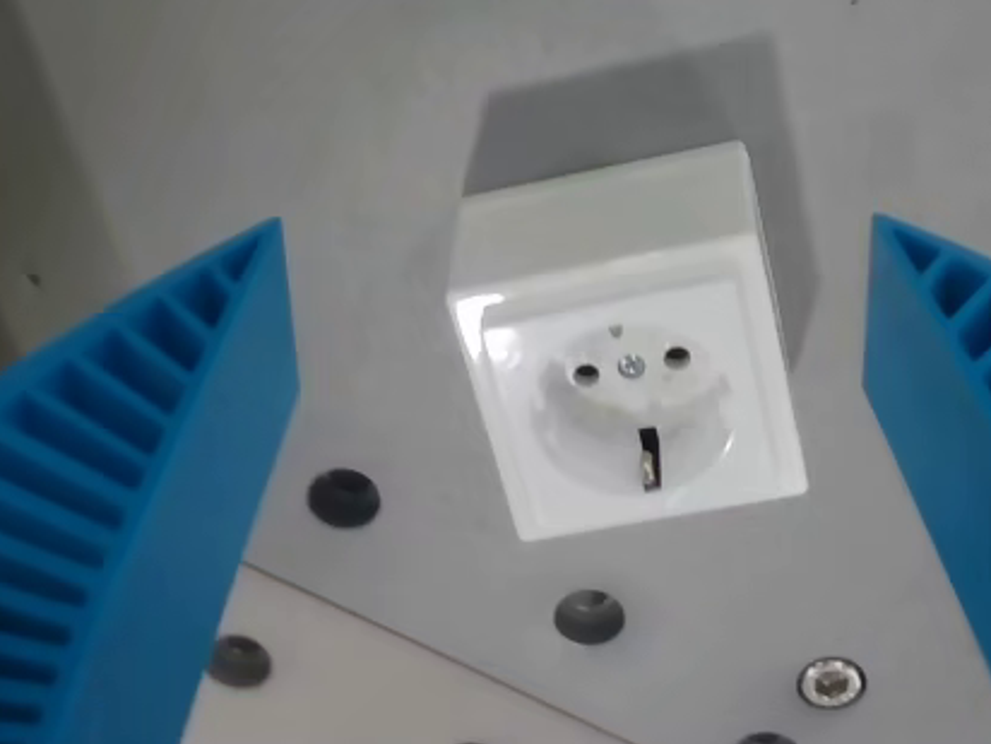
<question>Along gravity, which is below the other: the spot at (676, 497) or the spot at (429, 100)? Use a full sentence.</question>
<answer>The one that's lower is the spot at (429, 100).</answer>
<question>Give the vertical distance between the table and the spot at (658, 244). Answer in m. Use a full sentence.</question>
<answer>Relative to the table, the height of the spot at (658, 244) is 0.043 meters.</answer>
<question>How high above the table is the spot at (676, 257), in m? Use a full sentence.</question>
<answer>Relative to the table, the height of the spot at (676, 257) is 0.047 meters.</answer>
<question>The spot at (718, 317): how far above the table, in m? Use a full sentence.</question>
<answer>Relative to the table, the height of the spot at (718, 317) is 0.050 meters.</answer>
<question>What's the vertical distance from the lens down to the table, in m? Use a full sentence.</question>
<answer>The camera is 0.290 meters above the table.</answer>
